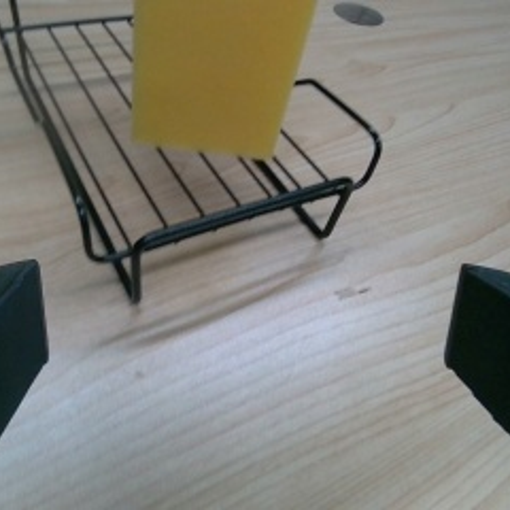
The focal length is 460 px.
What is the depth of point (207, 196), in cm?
25.7
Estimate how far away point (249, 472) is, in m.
0.169
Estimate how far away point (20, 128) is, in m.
0.273
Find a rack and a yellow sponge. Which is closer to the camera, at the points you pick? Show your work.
Rack: pixel (158, 196), depth ≈ 25.2 cm
Yellow sponge: pixel (217, 47), depth ≈ 18.4 cm
Compare the depths: 18.4 < 25.2
Closer: yellow sponge
